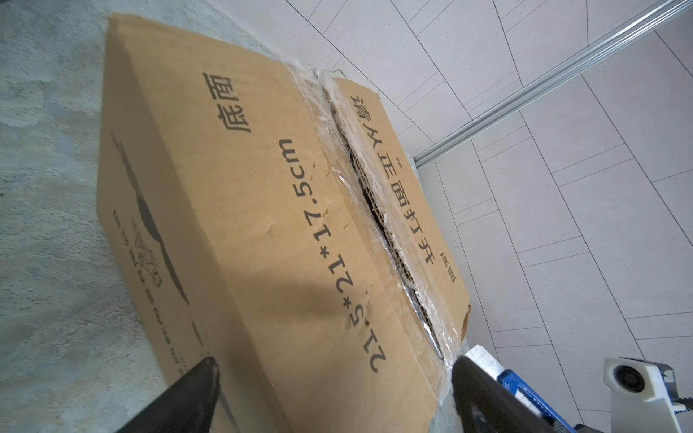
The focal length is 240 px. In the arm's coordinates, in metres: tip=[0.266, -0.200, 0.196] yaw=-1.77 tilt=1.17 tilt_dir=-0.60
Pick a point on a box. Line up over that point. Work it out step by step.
Box: pixel (282, 253)
Where the gripper would land: (330, 370)
Offset right in the image ≈ -0.027 m
Offset up in the image ≈ 0.038 m
Image right, in the arm's axes = (cos(yaw), sin(yaw)) = (cos(-1.77), sin(-1.77)) = (-0.198, -0.980)
Image up, in the arm's axes = (-sin(yaw), cos(yaw)) = (0.980, -0.198)
Move = offset right × image right + offset up × image up = -0.027 × (-0.198, -0.980) + 0.038 × (0.980, -0.198) = (0.043, 0.019) m
New position = tip + move = (0.266, -0.200) + (0.043, 0.019) = (0.309, -0.181) m
Distance to move = √(0.043² + 0.019²) = 0.047 m
Lined up before moving (within 0.02 m)? 0.047 ≥ 0.02, so no
